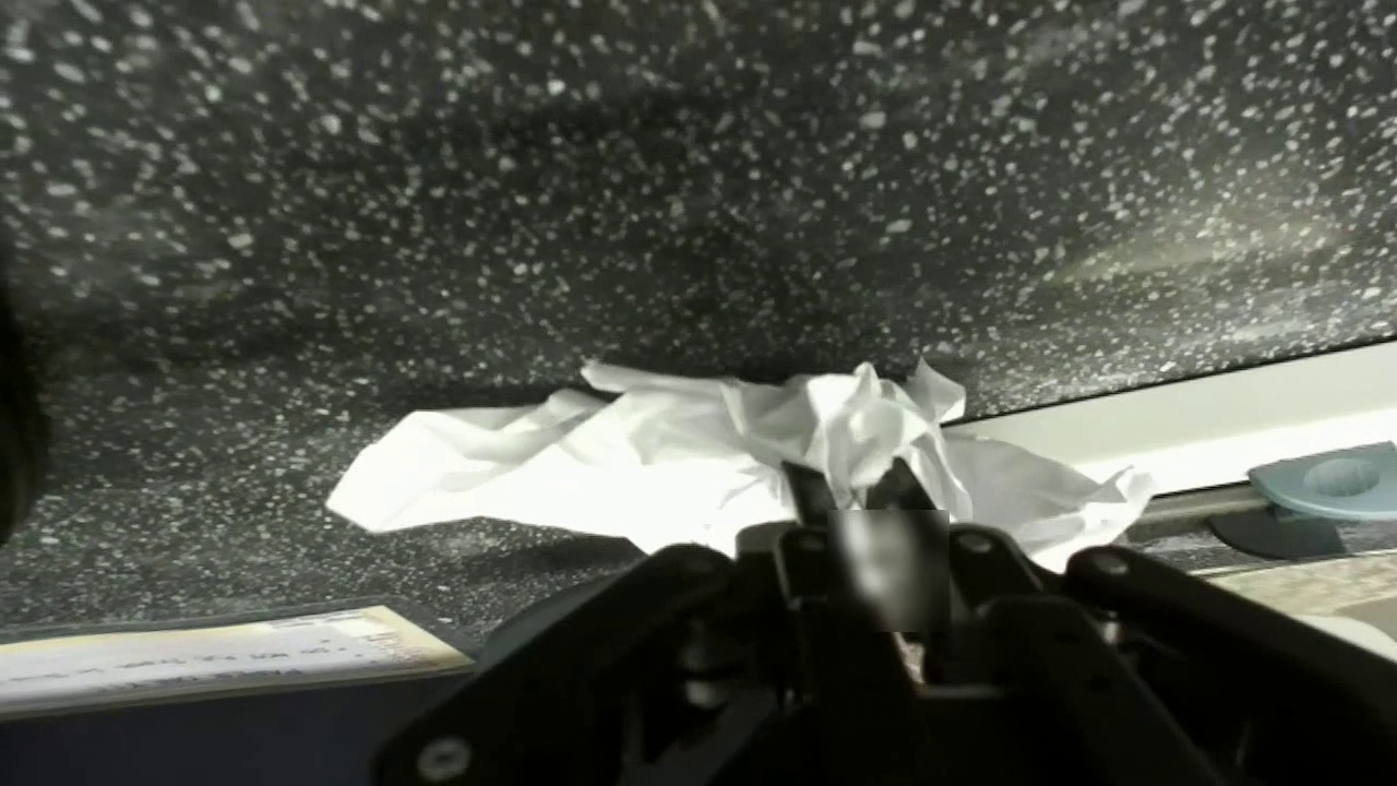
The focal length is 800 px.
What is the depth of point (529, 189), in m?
0.13
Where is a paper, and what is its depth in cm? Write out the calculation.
Position in the image: (647, 467)
Opposite edges: (379, 439), (1134, 472)
Span in pixels = √((1134 - 379)² + (472 - 439)²) = 756 px
Real span ≈ 16.8 cm
Depth = focal length · real span / span in pixels = 800 · 16.8 / 756 = 17.8 cm
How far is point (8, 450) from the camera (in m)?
0.16
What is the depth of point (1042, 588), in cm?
11.5
